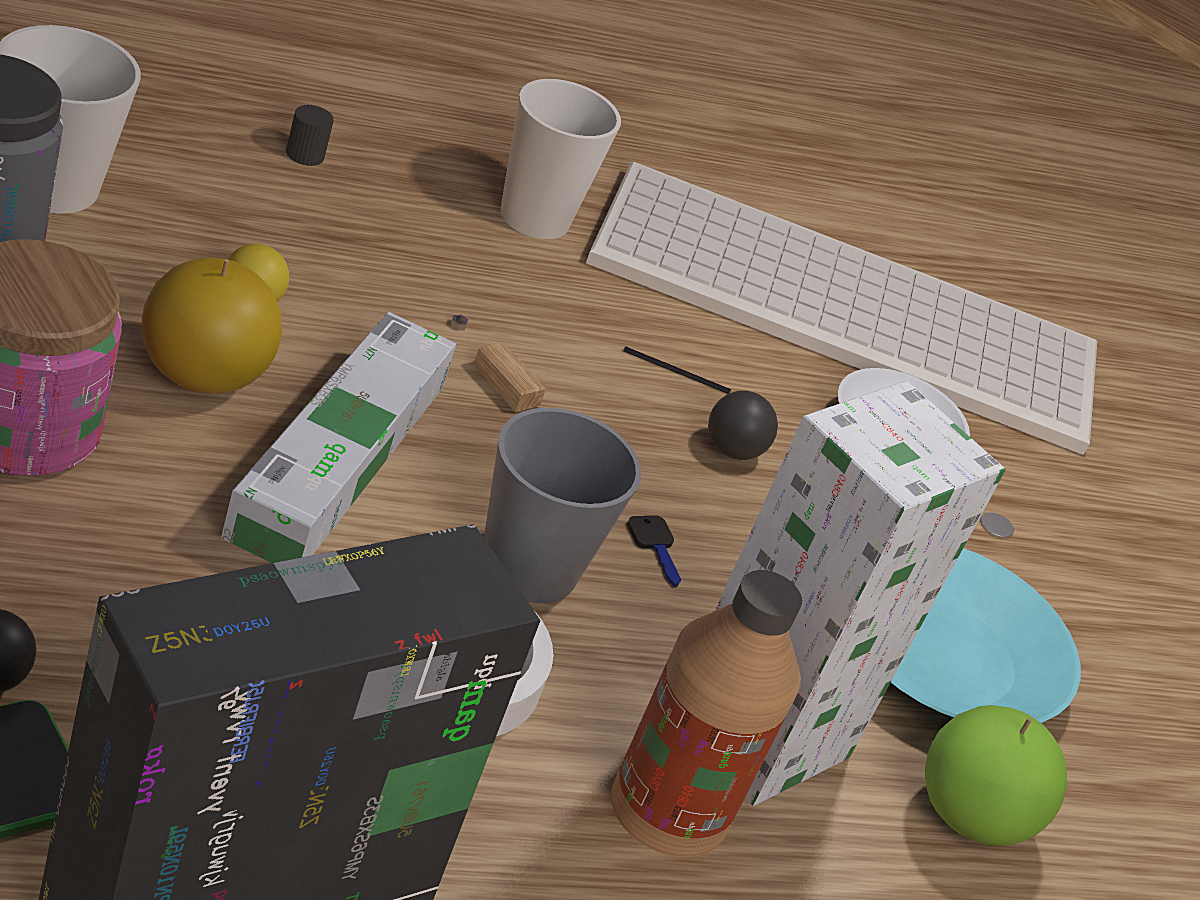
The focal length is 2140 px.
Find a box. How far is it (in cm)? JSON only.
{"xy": [860, 559], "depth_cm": 100.5}
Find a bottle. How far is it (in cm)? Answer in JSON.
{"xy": [711, 720], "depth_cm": 100.6}
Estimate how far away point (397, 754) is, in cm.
87.5
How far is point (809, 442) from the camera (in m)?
1.01
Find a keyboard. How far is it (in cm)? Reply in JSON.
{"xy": [849, 304], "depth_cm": 146.7}
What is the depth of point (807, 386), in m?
1.41
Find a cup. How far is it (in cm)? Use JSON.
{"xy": [555, 156], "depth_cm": 139.8}
